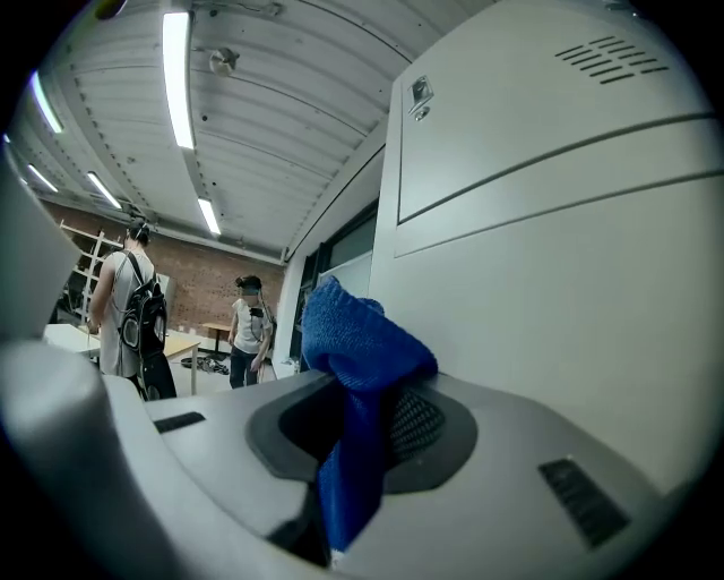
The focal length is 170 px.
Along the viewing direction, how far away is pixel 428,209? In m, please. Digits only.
0.11

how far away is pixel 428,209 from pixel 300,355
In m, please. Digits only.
3.12

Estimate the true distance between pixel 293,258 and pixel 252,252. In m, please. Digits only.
1.12

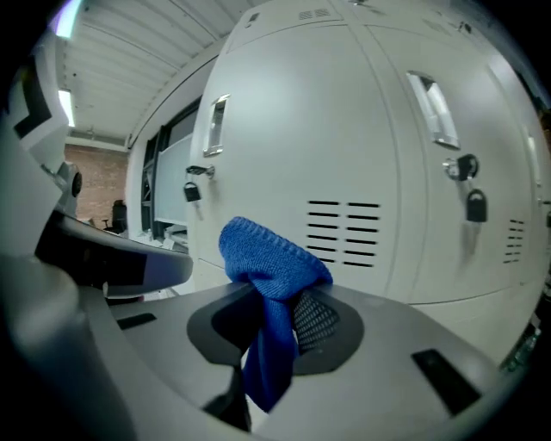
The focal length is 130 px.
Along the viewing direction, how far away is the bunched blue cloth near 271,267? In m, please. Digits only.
0.08

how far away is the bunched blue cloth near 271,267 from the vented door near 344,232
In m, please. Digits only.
0.07

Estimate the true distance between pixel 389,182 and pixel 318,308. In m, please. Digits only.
0.11

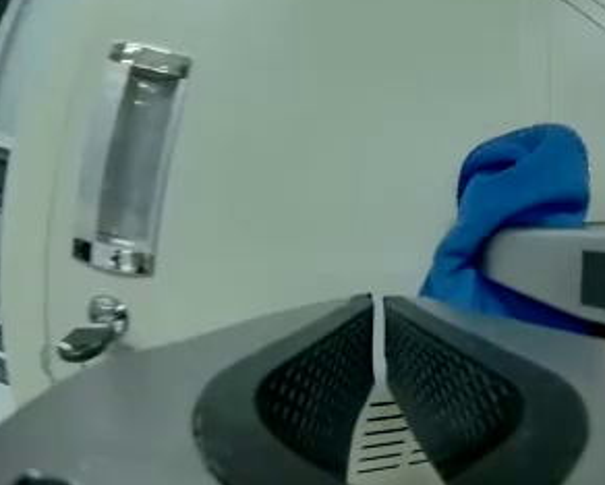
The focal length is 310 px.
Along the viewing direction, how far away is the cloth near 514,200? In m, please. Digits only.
0.10

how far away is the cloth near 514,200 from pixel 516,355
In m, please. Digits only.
0.07

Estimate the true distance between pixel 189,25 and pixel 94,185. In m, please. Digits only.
0.09

